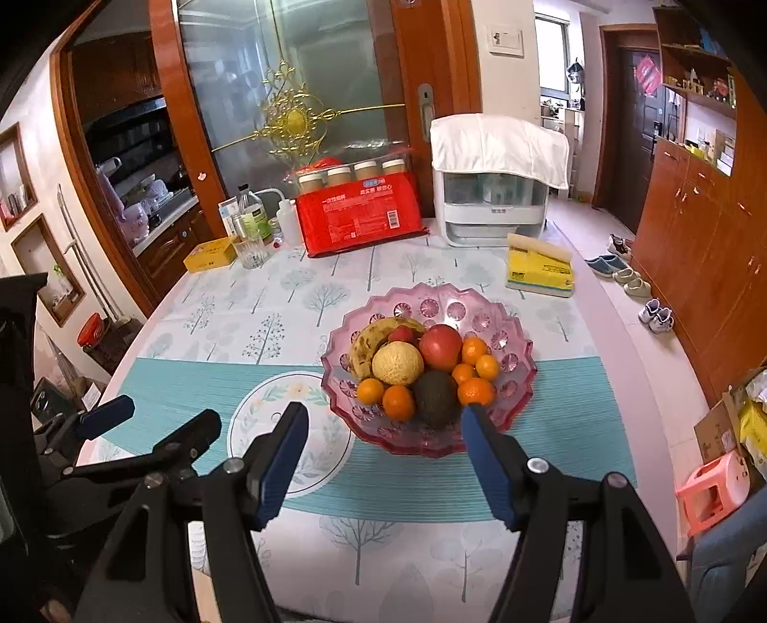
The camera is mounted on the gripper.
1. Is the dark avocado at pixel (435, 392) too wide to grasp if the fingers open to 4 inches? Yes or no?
No
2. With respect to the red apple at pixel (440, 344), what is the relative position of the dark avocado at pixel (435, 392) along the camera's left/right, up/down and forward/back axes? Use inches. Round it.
Left by 1 inch, down by 2 inches and back by 2 inches
